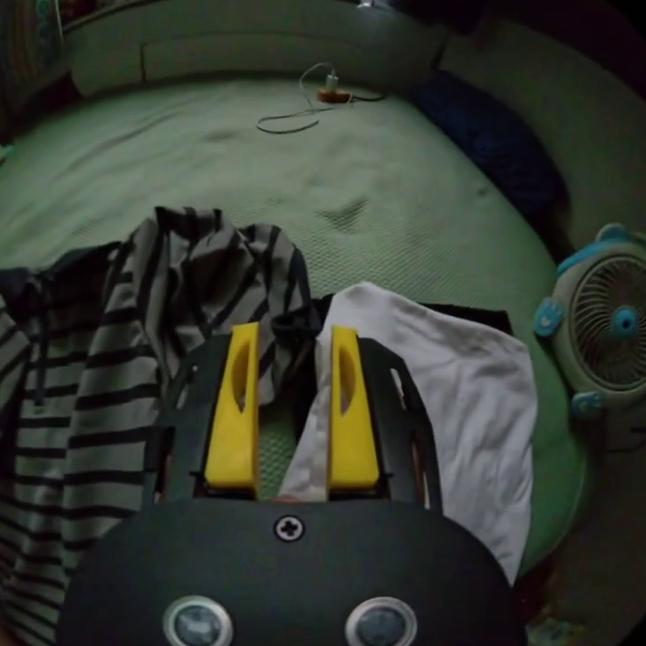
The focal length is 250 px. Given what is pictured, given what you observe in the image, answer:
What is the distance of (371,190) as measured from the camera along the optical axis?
1.446 feet

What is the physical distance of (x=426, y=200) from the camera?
0.47m

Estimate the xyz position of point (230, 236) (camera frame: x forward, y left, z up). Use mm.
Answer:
(264, 102, 99)

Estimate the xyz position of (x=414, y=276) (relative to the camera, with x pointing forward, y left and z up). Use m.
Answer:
(0.361, -0.136, 0.068)

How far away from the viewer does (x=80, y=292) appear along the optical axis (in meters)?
0.22

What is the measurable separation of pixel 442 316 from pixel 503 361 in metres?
0.10

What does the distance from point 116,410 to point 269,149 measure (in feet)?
1.75

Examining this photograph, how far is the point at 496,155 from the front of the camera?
23.59 inches

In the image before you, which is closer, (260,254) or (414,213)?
(260,254)

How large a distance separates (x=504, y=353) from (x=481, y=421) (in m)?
0.09

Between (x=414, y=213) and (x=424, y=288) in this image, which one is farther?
(x=414, y=213)

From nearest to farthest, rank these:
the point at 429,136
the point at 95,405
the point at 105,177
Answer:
the point at 95,405 → the point at 105,177 → the point at 429,136

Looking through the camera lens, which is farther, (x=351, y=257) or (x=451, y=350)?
(x=351, y=257)

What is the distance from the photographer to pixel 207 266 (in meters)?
0.25

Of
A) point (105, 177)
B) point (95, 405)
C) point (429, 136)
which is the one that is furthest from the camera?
point (429, 136)

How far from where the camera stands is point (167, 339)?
227 mm

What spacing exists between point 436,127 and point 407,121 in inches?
6.43

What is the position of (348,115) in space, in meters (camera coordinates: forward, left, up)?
(0.626, -0.091, 0.629)

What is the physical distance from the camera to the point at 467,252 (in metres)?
0.43

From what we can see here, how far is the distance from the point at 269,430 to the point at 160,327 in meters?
0.15

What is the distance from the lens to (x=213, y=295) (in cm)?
25.3

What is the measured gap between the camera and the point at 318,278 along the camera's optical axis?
1.046 feet

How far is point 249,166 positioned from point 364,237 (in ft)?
0.85
